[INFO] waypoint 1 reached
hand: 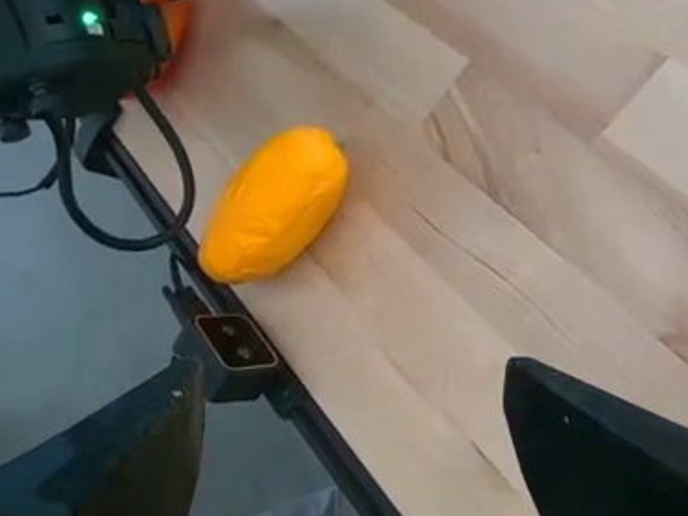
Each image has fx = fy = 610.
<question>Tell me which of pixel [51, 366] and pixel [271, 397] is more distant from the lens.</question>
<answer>Pixel [51, 366]</answer>
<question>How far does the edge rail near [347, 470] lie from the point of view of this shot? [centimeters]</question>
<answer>About 33.1 cm</answer>
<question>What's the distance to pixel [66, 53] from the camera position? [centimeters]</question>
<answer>About 22.0 cm</answer>
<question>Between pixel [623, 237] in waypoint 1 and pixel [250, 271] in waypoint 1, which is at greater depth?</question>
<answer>Pixel [250, 271] in waypoint 1</answer>
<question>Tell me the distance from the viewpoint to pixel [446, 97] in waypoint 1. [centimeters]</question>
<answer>About 32.6 cm</answer>
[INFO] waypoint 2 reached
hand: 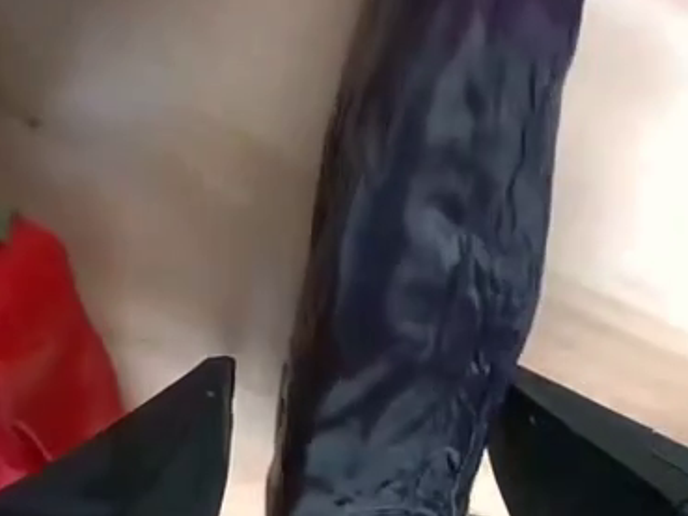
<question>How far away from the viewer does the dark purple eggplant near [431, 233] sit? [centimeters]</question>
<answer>About 8.3 cm</answer>
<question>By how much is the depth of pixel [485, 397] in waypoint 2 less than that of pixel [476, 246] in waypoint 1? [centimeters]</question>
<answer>21.6 cm</answer>
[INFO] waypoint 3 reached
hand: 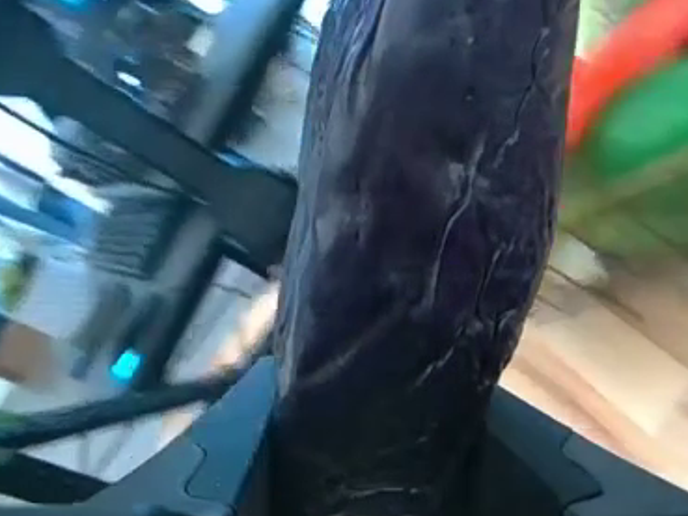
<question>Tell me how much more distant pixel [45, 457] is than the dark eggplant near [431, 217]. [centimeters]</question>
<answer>About 53.0 cm</answer>
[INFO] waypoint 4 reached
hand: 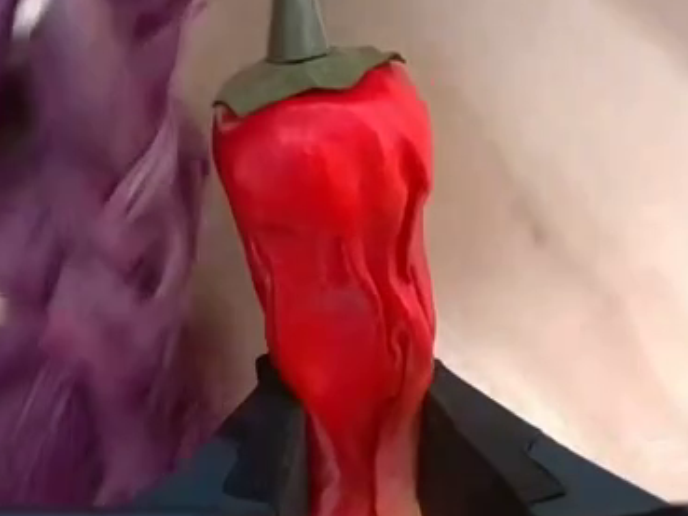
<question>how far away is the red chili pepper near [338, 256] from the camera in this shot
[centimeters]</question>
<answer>About 8.5 cm</answer>
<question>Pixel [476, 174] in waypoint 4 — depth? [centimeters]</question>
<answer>About 13.2 cm</answer>
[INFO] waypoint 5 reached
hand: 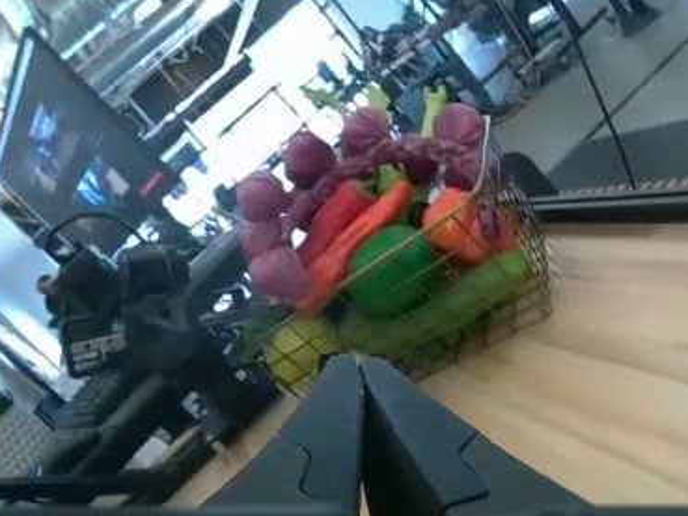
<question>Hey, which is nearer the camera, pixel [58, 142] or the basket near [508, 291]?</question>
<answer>The basket near [508, 291]</answer>
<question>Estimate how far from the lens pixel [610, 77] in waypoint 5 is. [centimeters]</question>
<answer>About 373.9 cm</answer>
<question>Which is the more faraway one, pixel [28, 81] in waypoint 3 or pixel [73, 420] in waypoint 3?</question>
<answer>Pixel [73, 420] in waypoint 3</answer>
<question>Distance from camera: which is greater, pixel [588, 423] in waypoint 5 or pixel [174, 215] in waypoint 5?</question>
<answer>Pixel [174, 215] in waypoint 5</answer>
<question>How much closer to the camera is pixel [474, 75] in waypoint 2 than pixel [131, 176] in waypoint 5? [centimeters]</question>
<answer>105.2 cm</answer>
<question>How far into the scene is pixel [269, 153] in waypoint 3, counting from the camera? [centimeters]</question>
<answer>About 93.8 cm</answer>
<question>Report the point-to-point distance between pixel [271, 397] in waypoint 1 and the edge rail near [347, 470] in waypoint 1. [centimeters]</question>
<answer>About 6.4 cm</answer>
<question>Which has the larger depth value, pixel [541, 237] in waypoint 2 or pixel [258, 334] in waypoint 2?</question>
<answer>Pixel [258, 334] in waypoint 2</answer>
